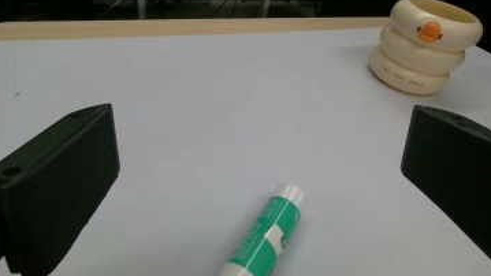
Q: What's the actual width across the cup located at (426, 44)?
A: around 0.100 m
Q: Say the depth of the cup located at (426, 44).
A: around 0.342 m
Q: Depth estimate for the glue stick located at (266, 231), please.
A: around 0.184 m
